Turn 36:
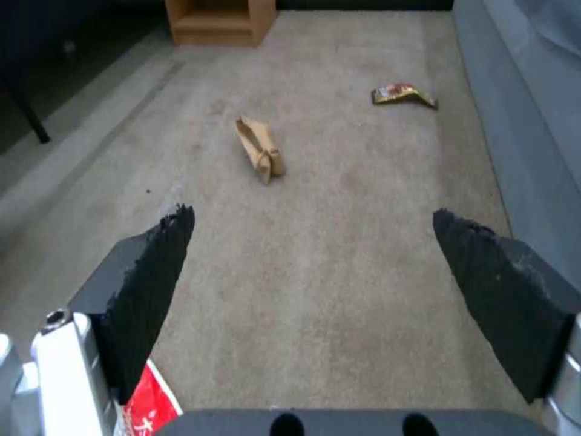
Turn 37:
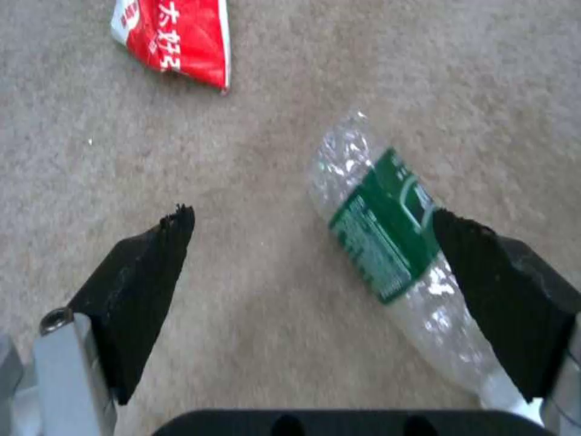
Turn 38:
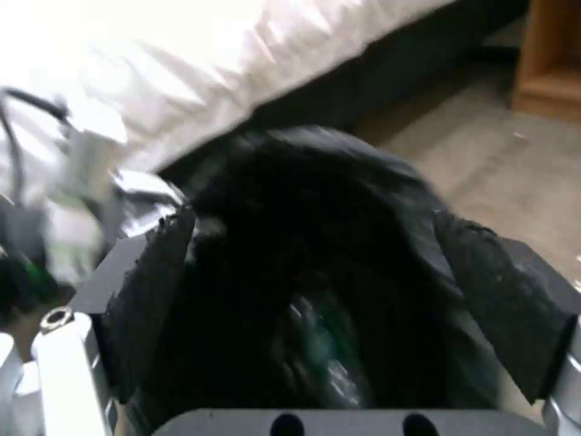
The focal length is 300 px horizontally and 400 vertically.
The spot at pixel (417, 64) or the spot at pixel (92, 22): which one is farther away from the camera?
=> the spot at pixel (417, 64)
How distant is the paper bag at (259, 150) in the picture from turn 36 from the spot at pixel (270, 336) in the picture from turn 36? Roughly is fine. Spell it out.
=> thirty-six centimetres
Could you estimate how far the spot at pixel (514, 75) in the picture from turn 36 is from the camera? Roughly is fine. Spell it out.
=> sixty centimetres
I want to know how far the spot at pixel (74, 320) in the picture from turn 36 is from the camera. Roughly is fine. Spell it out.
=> six centimetres
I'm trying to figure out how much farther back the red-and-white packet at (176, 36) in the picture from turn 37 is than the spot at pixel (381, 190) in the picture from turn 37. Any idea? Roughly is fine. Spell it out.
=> seven centimetres
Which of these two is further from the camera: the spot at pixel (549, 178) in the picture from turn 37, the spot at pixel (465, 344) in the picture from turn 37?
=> the spot at pixel (549, 178) in the picture from turn 37
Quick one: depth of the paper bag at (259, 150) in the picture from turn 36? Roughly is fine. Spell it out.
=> seventy-three centimetres
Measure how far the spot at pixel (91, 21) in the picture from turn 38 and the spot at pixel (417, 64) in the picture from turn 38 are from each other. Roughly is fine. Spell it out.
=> seventy-nine centimetres
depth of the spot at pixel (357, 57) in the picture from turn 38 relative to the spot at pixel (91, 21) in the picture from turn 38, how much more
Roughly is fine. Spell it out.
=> thirty-two centimetres
